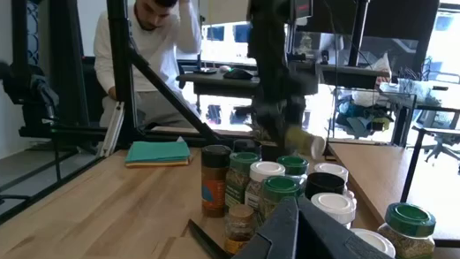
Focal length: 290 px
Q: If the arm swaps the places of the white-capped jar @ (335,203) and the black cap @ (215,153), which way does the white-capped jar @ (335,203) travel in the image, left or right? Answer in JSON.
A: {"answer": "left"}
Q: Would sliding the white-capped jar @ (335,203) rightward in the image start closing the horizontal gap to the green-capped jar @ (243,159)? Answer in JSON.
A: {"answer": "no"}
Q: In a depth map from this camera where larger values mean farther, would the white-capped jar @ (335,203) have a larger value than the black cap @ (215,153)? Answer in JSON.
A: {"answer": "no"}
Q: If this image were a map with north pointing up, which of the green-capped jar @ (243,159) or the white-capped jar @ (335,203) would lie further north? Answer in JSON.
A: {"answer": "the green-capped jar"}
